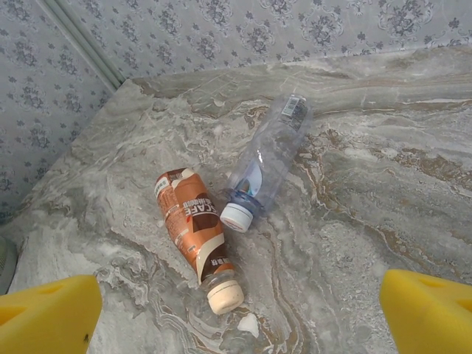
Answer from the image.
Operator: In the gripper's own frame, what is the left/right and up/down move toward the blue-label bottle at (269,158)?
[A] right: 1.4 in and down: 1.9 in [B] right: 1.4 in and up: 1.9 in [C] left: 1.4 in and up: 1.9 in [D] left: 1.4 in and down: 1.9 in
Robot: [A] right: 1.4 in and down: 1.9 in
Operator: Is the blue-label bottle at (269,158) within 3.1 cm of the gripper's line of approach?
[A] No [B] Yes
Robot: [A] No
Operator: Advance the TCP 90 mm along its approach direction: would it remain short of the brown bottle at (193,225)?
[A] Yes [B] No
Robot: [A] Yes
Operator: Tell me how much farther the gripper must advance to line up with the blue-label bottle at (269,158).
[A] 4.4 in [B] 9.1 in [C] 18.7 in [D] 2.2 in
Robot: [B] 9.1 in
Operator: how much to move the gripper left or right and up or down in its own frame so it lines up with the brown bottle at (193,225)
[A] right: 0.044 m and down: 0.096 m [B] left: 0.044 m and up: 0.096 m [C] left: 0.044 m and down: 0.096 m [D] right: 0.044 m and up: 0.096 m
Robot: [C] left: 0.044 m and down: 0.096 m
